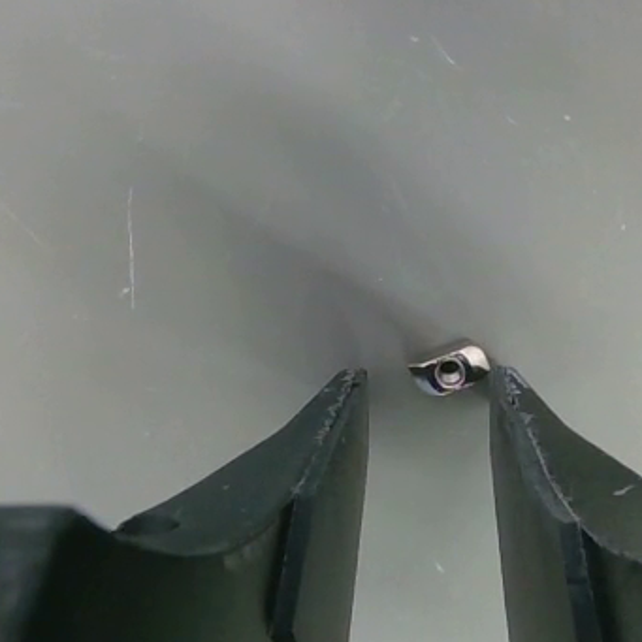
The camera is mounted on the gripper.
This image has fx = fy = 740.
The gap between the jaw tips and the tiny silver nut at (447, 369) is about 0.5 cm.
